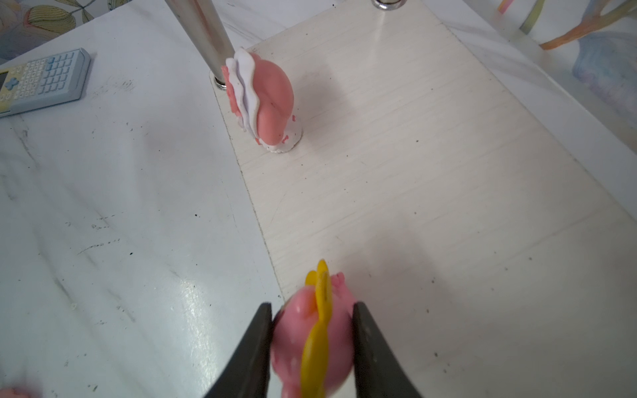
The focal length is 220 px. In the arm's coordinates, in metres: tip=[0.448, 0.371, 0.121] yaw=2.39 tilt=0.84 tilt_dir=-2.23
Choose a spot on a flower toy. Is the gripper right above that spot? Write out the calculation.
Flower toy: pixel (299, 331)
Spot straight below the gripper: (312, 317)
Gap right in the picture ~ -0.002 m
Gap up in the picture ~ -0.001 m
Picture right, in the arm's axes = (cos(yaw), sin(yaw)) = (cos(2.39), sin(2.39)) = (-0.731, 0.683)
Picture up, in the arm's axes = (-sin(yaw), cos(yaw)) = (-0.683, -0.731)
Move = gap right * picture right + gap up * picture up = -0.002 * (-0.731, 0.683) + (-0.001) * (-0.683, -0.731) = (0.002, -0.001) m
New position = tip + move = (0.448, 0.371) + (0.002, -0.001) = (0.450, 0.370) m
Distance to move = sqrt(0.002**2 + (-0.001)**2) = 0.002 m
Lined up (within 0.02 m)? 0.002 < 0.02, so yes
